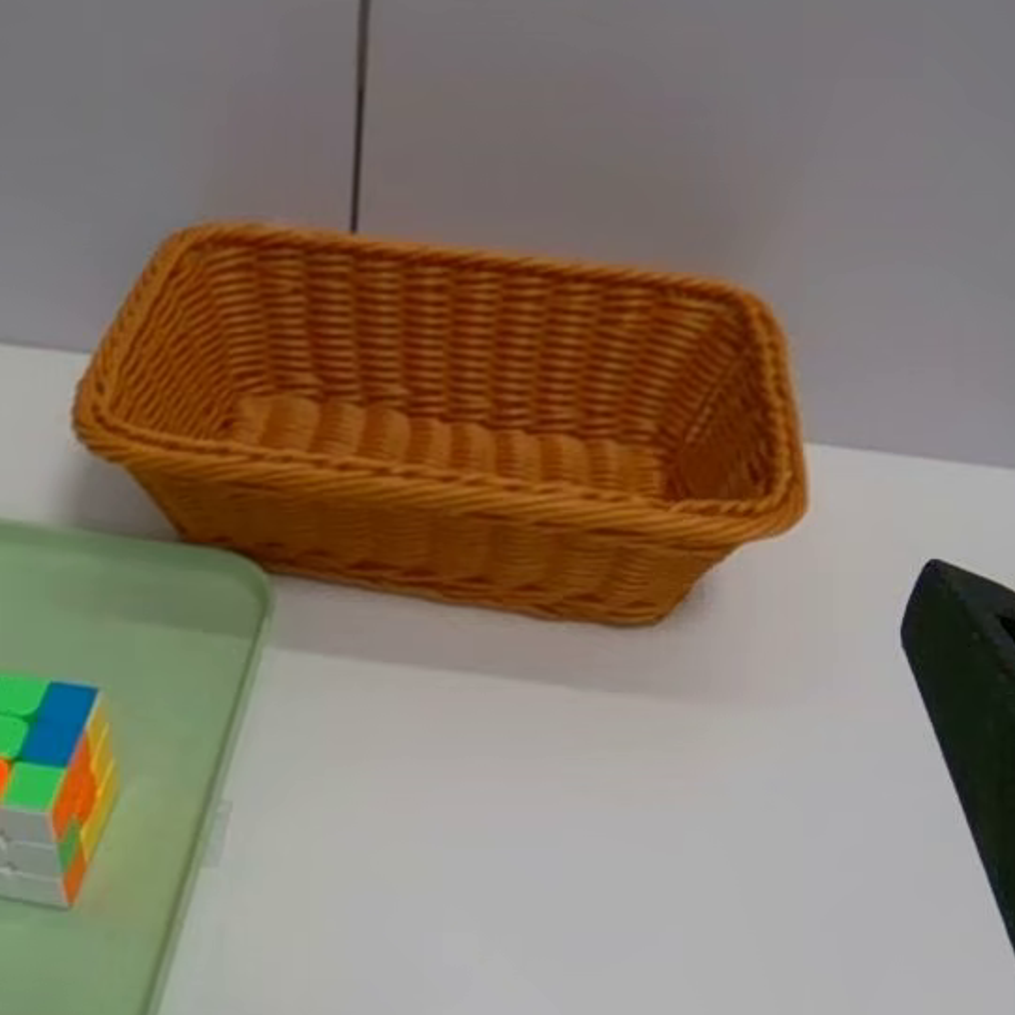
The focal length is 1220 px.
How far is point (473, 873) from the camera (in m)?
0.441
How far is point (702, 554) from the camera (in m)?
0.469
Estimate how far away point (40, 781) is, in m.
0.392
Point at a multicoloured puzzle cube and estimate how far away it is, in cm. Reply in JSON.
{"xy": [27, 794], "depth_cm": 38.8}
